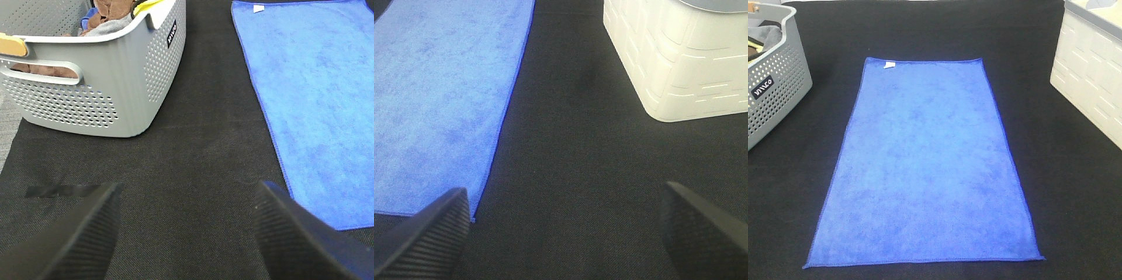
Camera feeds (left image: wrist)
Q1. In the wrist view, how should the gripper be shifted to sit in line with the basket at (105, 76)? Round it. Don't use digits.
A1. Left: ten centimetres, then up: zero centimetres.

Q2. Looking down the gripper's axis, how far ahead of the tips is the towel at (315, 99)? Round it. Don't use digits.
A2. Thirty-eight centimetres.

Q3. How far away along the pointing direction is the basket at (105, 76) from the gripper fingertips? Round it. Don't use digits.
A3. Twenty-six centimetres.

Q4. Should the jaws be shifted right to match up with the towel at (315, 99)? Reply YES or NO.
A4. YES.

